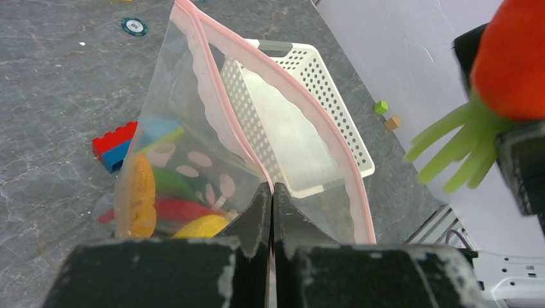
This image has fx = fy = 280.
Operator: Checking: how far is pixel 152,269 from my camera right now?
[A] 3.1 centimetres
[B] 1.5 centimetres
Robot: [A]
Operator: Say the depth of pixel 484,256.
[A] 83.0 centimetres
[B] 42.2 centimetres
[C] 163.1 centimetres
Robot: [B]
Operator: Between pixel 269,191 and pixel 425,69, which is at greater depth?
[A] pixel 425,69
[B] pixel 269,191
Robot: [A]
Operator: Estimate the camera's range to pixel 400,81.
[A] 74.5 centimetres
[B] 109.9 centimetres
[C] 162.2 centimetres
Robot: [A]
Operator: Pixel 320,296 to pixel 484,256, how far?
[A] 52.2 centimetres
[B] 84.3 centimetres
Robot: [A]
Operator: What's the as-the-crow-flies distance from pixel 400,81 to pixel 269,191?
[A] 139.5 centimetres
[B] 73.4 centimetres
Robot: [B]
